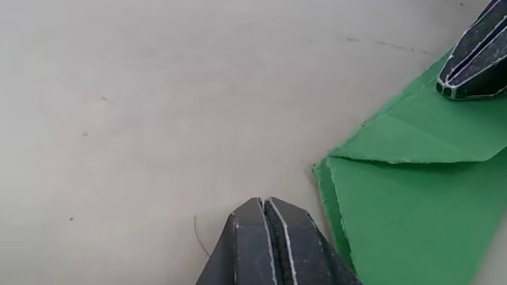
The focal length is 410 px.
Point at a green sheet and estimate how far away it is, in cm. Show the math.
Position in the image: (419, 188)
Endpoints: (329, 152), (491, 234)
Span in the image = √((491 − 329)² + (234 − 152)²) = 182 px
True span ≈ 4.6 cm
Depth = focal length × true span / span in the image = 410 × 4.6 / 182 = 10.4 cm
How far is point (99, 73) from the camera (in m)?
0.131
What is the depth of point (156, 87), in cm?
12.9
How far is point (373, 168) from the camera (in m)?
0.111
